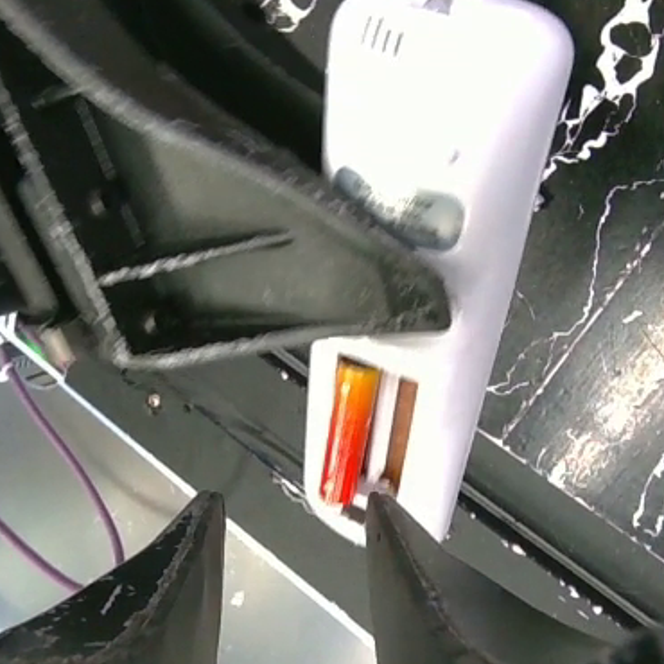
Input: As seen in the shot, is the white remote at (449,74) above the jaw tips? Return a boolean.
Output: True.
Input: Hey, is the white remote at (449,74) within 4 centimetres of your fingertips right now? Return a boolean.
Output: false
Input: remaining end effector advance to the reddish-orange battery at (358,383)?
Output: It's 0.033 metres.
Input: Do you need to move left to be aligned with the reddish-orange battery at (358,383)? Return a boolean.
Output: false
